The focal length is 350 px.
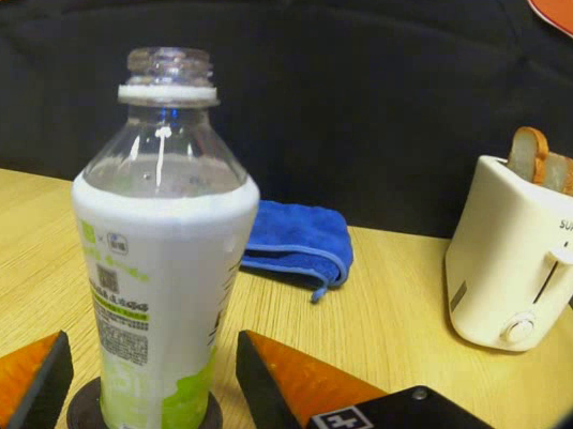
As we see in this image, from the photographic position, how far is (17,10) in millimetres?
297

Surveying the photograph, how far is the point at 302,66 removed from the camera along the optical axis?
33.7cm

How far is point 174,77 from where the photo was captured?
81 mm

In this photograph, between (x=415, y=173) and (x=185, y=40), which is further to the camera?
(x=415, y=173)

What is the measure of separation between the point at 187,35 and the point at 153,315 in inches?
13.96

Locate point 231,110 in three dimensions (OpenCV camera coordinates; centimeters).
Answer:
(-5.7, -13.3, 37.0)

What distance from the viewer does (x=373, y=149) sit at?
0.38m

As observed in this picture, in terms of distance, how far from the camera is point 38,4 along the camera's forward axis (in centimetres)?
29.6

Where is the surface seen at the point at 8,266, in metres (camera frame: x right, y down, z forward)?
(-0.258, 0.065, 0.244)

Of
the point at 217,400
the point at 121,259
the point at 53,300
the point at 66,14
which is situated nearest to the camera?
the point at 121,259

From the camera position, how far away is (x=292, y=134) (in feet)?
1.25

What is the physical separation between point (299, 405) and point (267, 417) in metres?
0.02

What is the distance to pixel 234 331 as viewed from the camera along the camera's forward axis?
0.25m

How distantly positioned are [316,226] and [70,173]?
1.256ft

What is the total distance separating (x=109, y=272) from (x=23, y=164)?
1.770ft

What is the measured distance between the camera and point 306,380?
0.11m

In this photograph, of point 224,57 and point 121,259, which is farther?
point 224,57

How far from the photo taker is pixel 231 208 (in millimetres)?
86

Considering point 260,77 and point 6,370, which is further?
point 260,77

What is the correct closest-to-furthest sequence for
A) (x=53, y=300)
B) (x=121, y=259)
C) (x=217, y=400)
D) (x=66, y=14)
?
(x=121, y=259)
(x=217, y=400)
(x=53, y=300)
(x=66, y=14)

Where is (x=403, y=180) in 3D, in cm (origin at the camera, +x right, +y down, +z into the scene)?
(14.6, -4.2, 40.2)

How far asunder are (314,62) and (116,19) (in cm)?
24.3

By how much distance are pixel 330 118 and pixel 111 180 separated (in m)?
0.32
